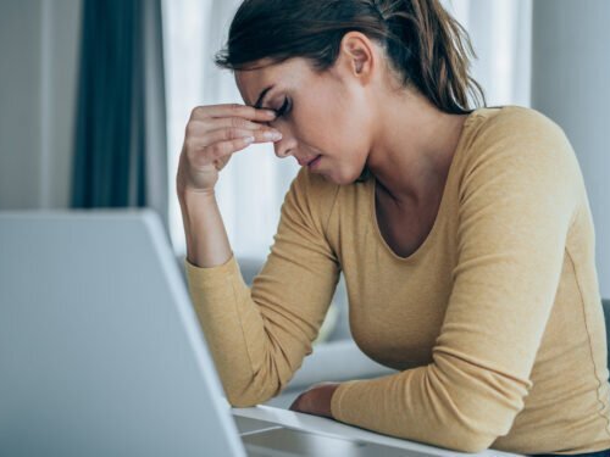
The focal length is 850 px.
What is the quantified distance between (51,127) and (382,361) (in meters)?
4.28

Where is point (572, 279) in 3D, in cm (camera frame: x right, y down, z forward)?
(34, 6, 109)

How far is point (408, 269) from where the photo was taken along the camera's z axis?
3.86ft

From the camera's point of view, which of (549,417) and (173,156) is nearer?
(549,417)

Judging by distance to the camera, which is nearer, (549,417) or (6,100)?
(549,417)

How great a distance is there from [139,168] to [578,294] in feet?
12.1

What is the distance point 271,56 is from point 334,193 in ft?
0.94

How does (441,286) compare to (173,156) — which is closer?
(441,286)

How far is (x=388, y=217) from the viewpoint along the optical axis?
126cm

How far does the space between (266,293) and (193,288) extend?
0.14 metres

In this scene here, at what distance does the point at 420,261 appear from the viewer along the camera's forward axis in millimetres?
1157

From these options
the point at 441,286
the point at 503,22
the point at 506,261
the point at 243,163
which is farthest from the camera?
the point at 243,163

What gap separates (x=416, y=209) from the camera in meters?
1.22

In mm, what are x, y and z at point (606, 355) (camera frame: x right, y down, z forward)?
(408, 172, 1164)

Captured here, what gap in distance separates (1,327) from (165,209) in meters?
3.91

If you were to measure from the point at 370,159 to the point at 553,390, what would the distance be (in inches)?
16.0

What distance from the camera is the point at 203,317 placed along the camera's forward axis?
120cm

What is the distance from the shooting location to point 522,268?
0.93 m

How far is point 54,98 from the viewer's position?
5.11 meters

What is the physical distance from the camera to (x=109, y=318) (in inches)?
21.1

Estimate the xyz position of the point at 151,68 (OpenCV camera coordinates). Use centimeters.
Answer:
(-82, -85, 449)

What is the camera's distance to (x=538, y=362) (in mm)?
1089

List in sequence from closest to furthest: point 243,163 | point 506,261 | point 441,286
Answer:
1. point 506,261
2. point 441,286
3. point 243,163
